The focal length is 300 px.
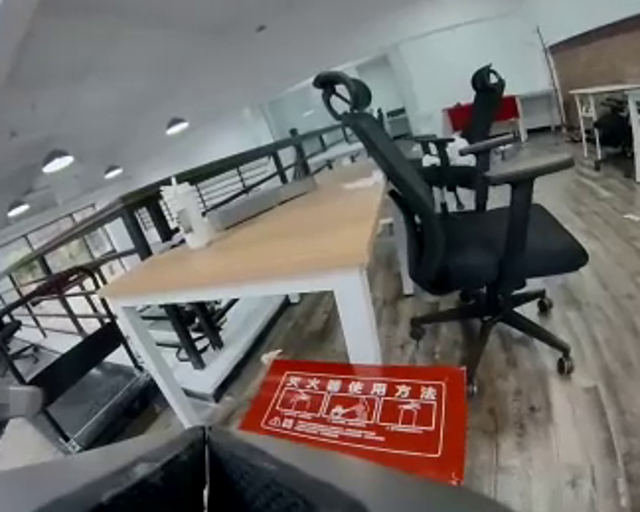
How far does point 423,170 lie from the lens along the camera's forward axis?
2071mm

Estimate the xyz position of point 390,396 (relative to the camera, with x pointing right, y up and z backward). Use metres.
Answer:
(0.121, -0.218, -0.470)

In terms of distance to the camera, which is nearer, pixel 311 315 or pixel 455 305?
pixel 455 305

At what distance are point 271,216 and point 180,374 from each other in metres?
0.981

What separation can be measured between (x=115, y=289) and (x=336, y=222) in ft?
2.179

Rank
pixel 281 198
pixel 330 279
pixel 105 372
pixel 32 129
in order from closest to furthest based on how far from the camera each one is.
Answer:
1. pixel 330 279
2. pixel 281 198
3. pixel 105 372
4. pixel 32 129

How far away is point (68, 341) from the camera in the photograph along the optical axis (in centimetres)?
198.9

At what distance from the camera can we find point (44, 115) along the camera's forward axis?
133.32 inches

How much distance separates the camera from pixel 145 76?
4600 mm

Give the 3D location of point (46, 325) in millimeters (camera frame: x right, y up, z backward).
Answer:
(-3073, -782, -2398)

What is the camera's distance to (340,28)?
5.283 m

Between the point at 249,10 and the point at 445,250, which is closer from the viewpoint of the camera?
the point at 445,250

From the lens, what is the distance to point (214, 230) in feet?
3.137

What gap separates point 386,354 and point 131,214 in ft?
4.128

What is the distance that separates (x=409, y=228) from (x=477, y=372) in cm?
59.5

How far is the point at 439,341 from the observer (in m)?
1.344

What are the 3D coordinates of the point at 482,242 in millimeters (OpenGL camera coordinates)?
(574, 53, -1079)

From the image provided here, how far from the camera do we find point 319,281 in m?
0.537

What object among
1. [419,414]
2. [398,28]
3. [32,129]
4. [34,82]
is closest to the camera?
[419,414]

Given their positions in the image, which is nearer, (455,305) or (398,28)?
(455,305)

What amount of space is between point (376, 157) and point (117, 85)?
5736mm

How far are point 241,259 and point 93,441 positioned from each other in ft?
3.743

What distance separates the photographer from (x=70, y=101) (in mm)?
3636
